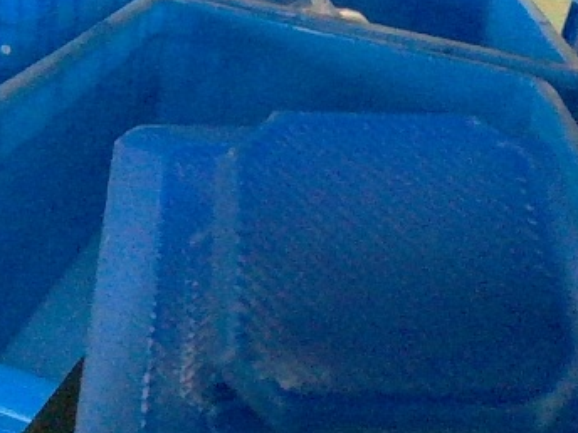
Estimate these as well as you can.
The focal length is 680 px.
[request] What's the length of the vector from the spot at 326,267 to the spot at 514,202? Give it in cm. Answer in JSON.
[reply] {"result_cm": 2.1}
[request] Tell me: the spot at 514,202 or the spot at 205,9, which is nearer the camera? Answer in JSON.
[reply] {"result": "spot at 514,202"}
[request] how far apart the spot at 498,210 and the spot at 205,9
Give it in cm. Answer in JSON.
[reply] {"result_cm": 51.3}
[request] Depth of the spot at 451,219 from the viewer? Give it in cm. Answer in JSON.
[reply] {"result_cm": 6.6}
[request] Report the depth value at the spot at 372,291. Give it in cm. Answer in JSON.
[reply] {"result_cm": 6.1}
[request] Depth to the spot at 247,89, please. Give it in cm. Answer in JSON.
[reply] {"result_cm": 56.7}
